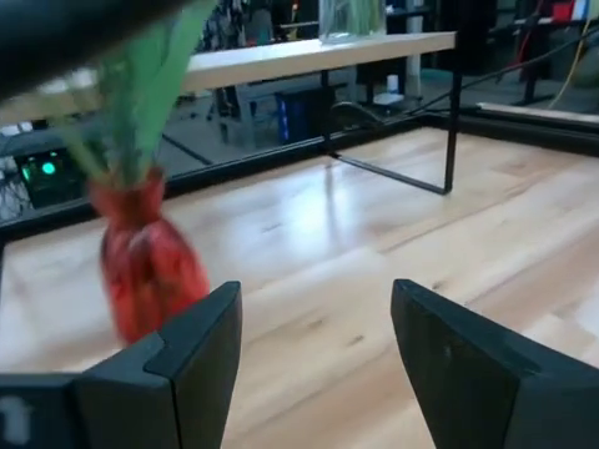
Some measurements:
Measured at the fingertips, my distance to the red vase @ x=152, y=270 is 11 centimetres.
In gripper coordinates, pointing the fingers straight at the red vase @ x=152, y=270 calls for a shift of 7 centimetres left and 3 centimetres down.
